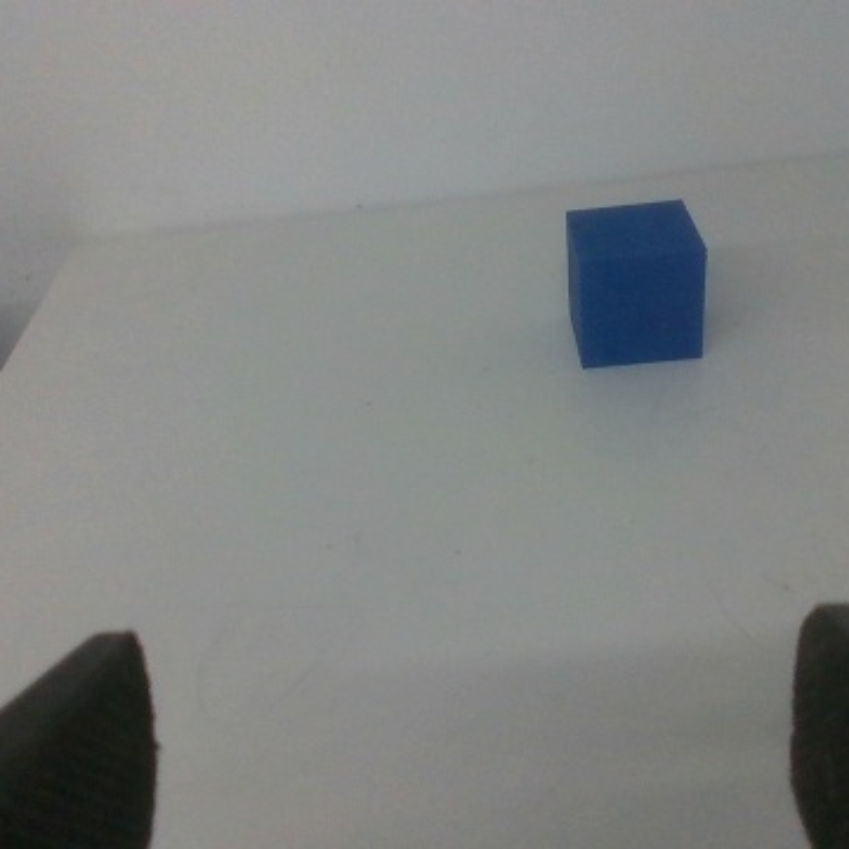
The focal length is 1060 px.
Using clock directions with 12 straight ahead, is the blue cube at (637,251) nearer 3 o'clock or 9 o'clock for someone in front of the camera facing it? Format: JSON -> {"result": "9 o'clock"}
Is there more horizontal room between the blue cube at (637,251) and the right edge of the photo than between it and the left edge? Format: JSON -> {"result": "no"}
